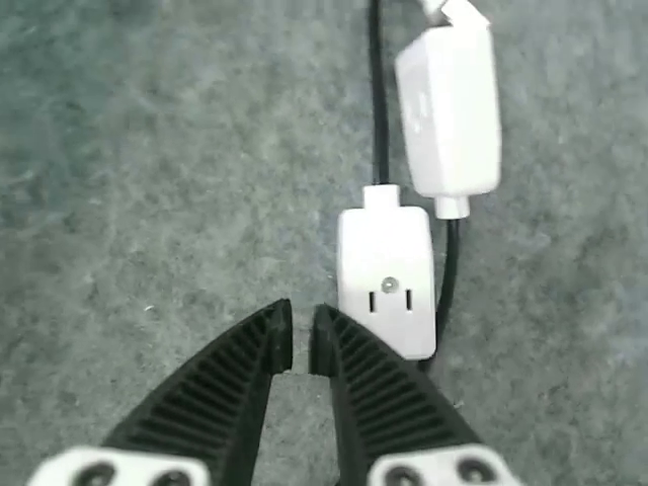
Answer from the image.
Guess how far the white socket seen at (x=387, y=290) is from the lens. Measure in centimeters. Return JSON. Answer: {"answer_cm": 15.1}
Of the two, the spot at pixel (x=590, y=305) and the spot at pixel (x=355, y=347), which one is farther back? Return JSON. Answer: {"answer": "spot at pixel (x=590, y=305)"}
What's the straight distance from the white socket seen at (x=387, y=290) over to the spot at pixel (x=355, y=347) (centimeters)? Return JSON. Answer: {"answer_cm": 4.0}
What's the camera's distance to the spot at pixel (x=333, y=228) (centimeters)? Return JSON. Answer: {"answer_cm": 16.6}
The spot at pixel (x=401, y=313) — depth (centimeters)? Return JSON. Answer: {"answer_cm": 15.0}
